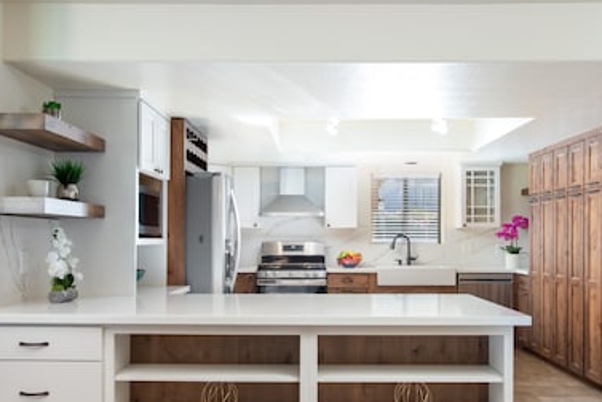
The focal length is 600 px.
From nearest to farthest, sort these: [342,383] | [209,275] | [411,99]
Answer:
[342,383] < [411,99] < [209,275]

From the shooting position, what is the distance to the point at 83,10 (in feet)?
9.68

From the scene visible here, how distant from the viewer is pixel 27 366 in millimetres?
2573

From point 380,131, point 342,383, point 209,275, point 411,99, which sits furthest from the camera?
point 380,131

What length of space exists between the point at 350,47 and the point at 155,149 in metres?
1.56

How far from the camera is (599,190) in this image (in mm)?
4527

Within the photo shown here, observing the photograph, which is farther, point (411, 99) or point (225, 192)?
point (225, 192)

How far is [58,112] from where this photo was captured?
10.1ft

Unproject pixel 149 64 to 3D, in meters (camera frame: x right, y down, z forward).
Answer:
(-0.74, -0.67, 2.99)

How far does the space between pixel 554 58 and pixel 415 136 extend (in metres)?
3.44

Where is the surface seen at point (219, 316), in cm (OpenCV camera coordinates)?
(-35, 50, 256)

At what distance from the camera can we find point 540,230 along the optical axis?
5.66m

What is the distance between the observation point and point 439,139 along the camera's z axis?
625 cm

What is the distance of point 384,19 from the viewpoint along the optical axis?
290cm

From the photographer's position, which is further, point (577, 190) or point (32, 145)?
point (577, 190)

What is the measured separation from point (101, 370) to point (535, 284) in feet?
14.6

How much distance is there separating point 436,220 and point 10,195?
4.97 metres

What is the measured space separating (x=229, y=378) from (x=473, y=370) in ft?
3.63

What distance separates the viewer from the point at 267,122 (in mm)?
4536

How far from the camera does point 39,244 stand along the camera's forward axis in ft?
10.7

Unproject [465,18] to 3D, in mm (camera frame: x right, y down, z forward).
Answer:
(786, -868, 2880)

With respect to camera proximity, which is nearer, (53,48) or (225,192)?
(53,48)

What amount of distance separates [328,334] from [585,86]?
2.04 metres
